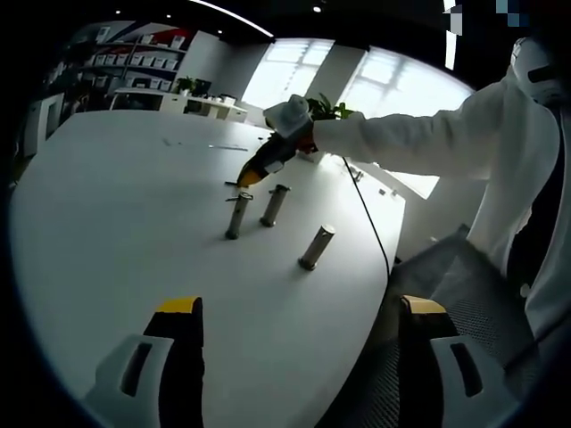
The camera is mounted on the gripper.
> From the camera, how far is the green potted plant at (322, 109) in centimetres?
83.6
